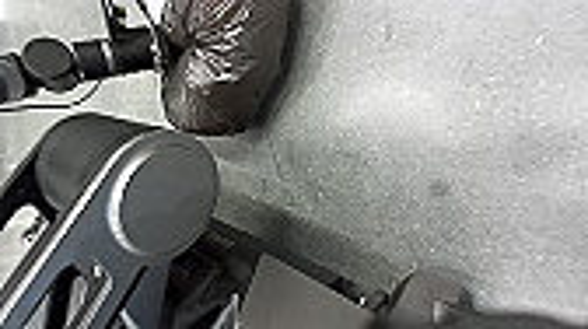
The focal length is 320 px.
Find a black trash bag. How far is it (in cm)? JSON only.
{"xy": [225, 33], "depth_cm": 41.4}
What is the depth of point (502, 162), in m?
0.36
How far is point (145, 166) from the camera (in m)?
0.27
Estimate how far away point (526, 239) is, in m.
0.35
